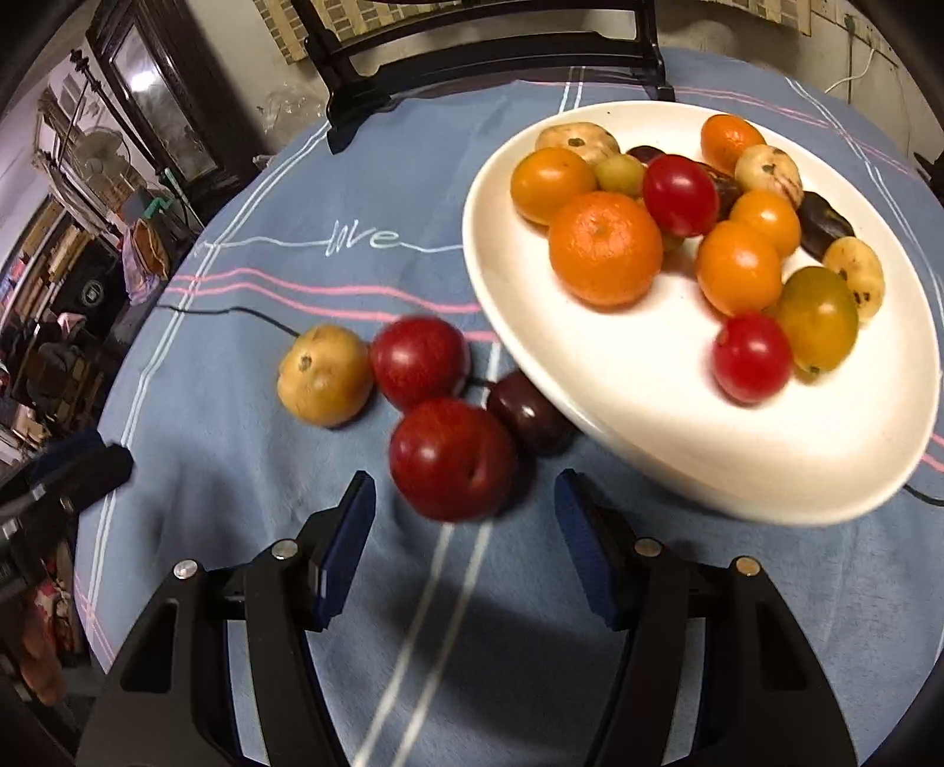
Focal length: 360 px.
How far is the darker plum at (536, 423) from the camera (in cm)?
12.5
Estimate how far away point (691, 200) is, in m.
0.10
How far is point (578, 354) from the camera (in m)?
0.12
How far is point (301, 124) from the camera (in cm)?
94.2
